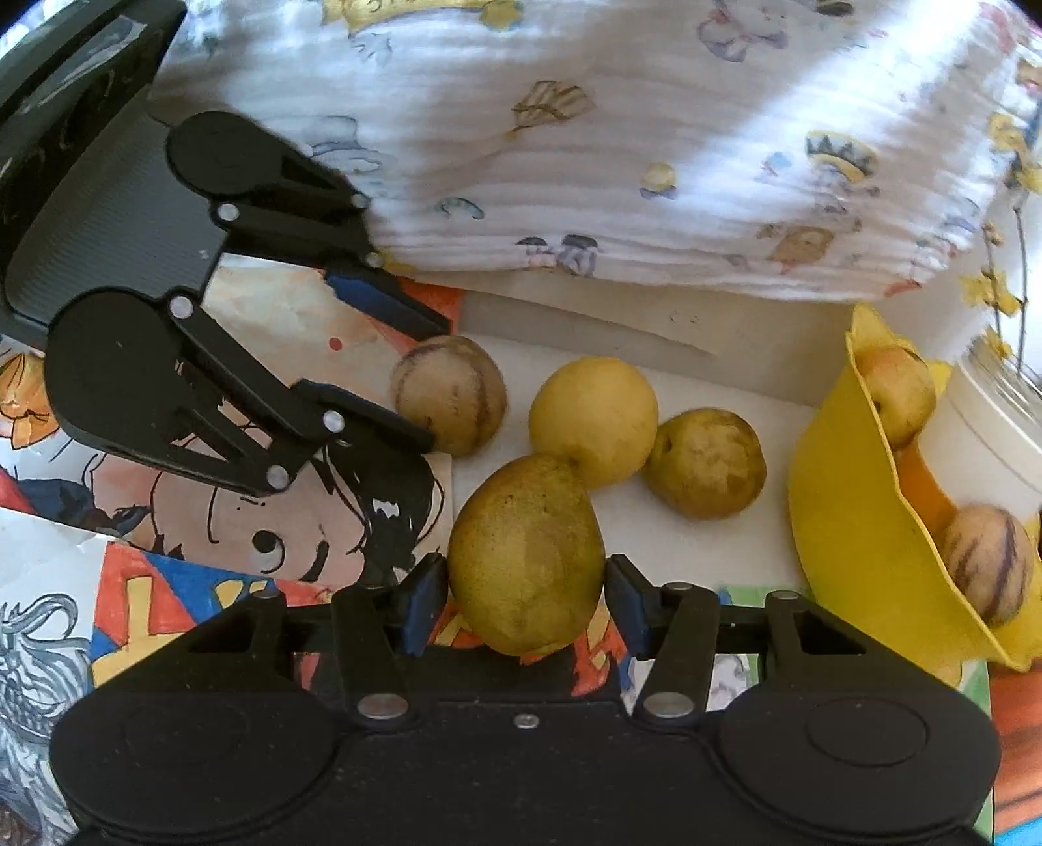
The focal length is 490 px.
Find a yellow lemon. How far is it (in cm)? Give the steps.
Position in the image: (593, 420)
Edge pixels: (546, 381), (651, 455)
Size in the image = √((651 − 546)² + (455 − 381)²) = 128 px
Physical size ≈ 5.1 cm
Distance from the camera = focal length × physical size / size in the image = 490 × 5.1 / 128 = 19.5 cm
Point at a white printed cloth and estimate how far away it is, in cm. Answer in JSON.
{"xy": [652, 163], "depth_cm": 16.2}
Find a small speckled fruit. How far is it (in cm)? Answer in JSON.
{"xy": [707, 463], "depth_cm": 19.2}
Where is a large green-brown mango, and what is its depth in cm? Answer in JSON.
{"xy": [528, 554], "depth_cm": 12.7}
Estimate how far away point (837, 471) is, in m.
0.186
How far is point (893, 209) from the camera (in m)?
0.154
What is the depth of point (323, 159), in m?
0.142
